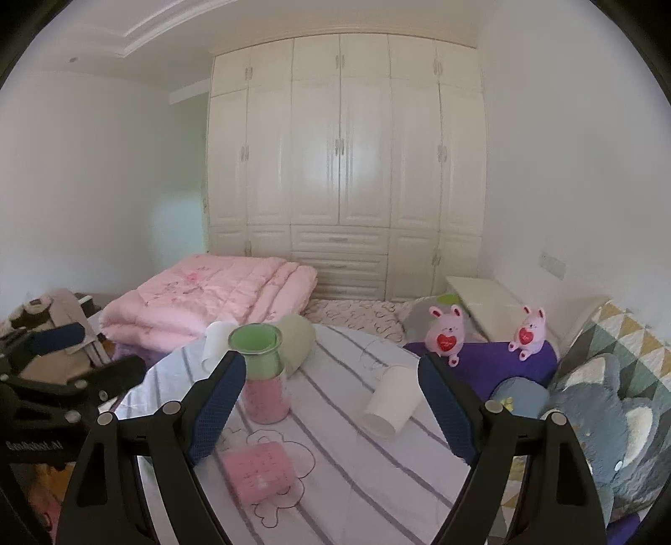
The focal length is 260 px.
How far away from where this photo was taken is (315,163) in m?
1.842

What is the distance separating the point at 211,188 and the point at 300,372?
2.137 meters

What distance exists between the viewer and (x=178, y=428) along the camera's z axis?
65 millimetres

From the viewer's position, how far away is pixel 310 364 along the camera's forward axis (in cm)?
44.5

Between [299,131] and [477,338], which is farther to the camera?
[299,131]

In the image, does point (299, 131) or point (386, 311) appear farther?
point (299, 131)

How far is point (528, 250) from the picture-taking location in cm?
116.9

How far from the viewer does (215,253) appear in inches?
86.79

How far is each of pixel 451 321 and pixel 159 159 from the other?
10.961 feet

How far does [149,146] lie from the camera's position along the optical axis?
2.145 m

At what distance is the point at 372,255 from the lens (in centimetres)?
202.1

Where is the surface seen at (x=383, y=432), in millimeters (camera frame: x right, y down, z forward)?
(67, 182, 283)

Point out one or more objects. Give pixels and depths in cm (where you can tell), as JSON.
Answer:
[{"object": "upright clear jar", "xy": [262, 376]}, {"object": "pale green cup", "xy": [295, 341], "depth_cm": 41.7}, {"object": "pink cup", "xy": [258, 471], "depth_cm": 19.7}]

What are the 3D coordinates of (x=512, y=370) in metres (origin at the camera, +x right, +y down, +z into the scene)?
(0.543, 0.247, 0.604)

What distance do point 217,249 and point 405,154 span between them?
1790 millimetres

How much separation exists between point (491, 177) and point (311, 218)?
1472 millimetres

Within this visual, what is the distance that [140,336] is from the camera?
0.916m
